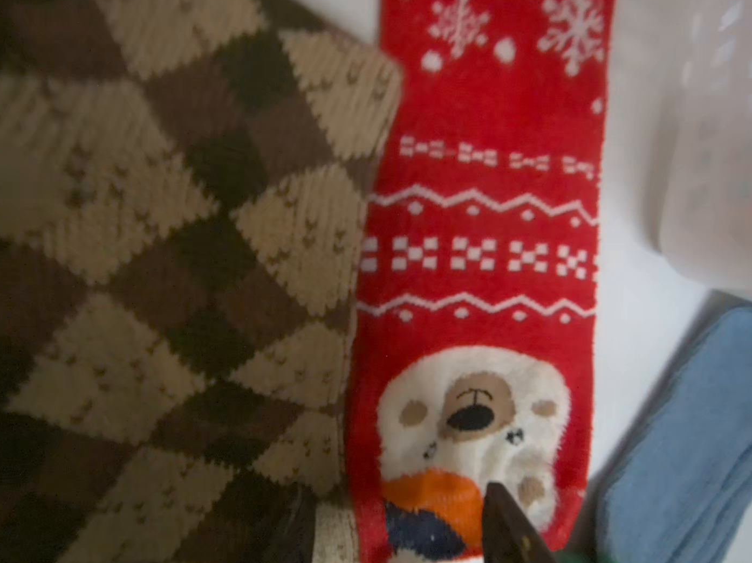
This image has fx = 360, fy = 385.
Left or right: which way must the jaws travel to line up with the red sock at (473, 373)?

right

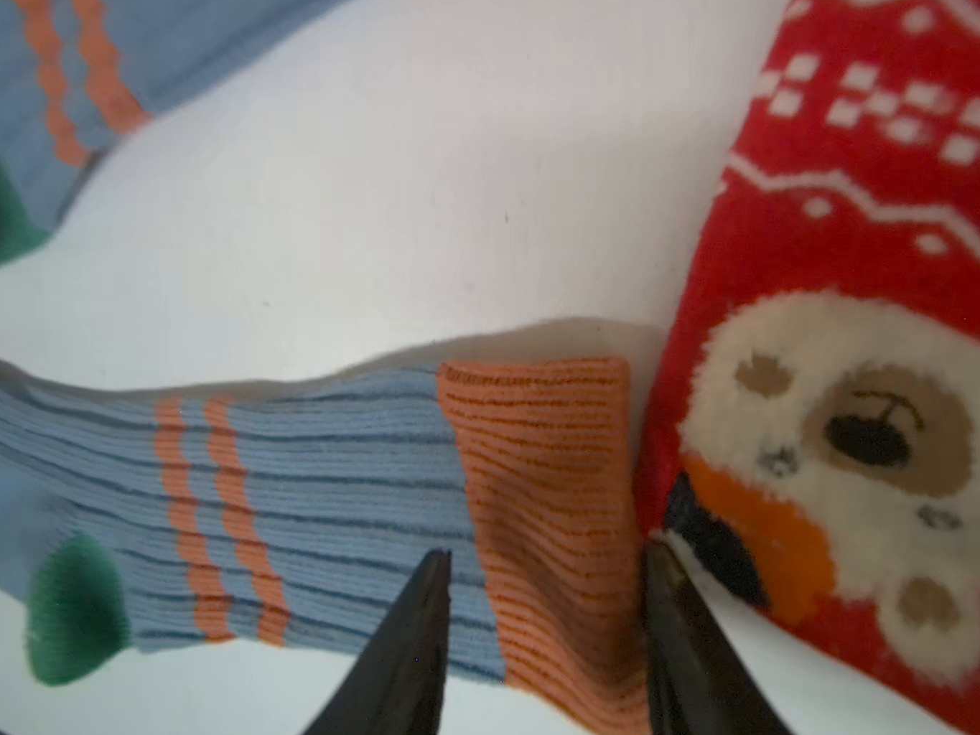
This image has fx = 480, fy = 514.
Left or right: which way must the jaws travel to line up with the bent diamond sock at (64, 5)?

left

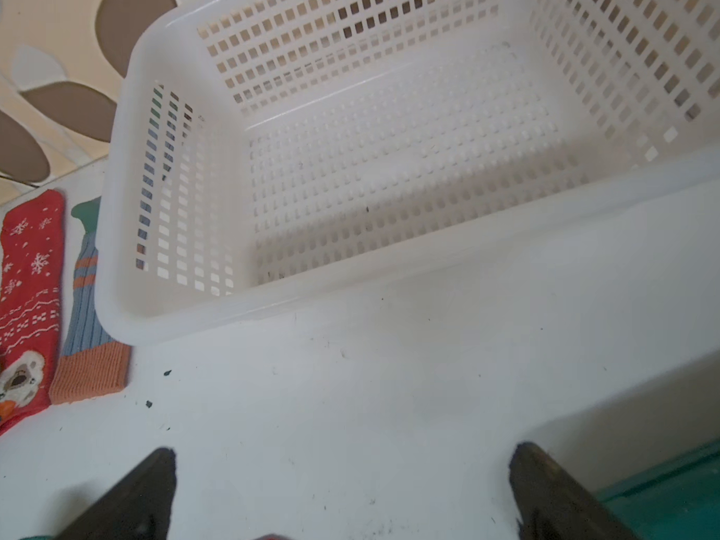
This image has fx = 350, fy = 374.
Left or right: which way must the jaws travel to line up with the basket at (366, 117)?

right

